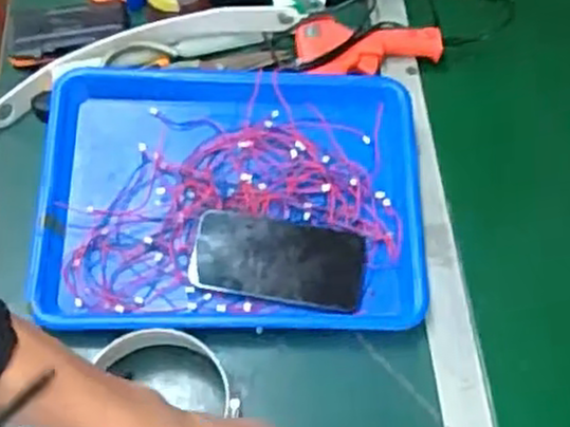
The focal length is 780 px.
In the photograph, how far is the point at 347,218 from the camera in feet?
2.29

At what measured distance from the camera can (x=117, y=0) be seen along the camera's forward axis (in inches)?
32.17

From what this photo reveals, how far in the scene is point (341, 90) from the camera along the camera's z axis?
2.436 feet

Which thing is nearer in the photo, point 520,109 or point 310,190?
point 310,190

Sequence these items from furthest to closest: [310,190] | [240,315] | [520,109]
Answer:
[520,109] → [310,190] → [240,315]

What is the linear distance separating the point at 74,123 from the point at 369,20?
1.050ft

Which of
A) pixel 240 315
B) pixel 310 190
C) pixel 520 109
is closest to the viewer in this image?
pixel 240 315

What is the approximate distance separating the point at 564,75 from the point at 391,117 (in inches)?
8.41

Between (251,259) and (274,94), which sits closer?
(251,259)

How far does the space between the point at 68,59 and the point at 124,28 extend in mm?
70

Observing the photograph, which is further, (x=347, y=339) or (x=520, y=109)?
(x=520, y=109)

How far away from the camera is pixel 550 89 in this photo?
2.724 ft

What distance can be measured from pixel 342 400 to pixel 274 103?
28.2cm

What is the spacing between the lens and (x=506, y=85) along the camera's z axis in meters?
0.84

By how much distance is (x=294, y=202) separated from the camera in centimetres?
69.9

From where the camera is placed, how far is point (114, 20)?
807mm

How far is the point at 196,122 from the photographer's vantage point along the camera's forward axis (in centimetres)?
73.5

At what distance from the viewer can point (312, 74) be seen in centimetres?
74.4

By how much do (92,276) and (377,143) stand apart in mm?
286

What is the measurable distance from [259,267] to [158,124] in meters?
0.17

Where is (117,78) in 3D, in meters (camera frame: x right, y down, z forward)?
(-0.159, -0.128, 0.737)

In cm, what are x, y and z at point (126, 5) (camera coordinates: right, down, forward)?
(-16.6, -21.7, 81.1)

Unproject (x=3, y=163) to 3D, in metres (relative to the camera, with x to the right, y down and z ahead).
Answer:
(-0.275, -0.049, 0.756)
